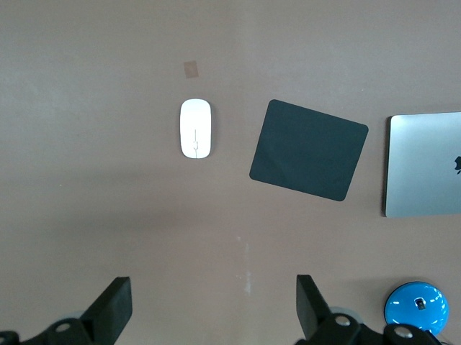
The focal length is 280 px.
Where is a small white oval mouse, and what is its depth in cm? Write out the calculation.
Position in the image: (196, 111)
Opposite edges: (195, 98), (195, 158)
Apparent span = 158 - 98 = 60 px
True span ≈ 11.4 cm
Depth = focal length · true span / apparent span = 280 · 11.4 / 60 = 53.2 cm
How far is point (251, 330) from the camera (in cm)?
63.6
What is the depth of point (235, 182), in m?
0.57
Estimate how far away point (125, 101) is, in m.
0.53
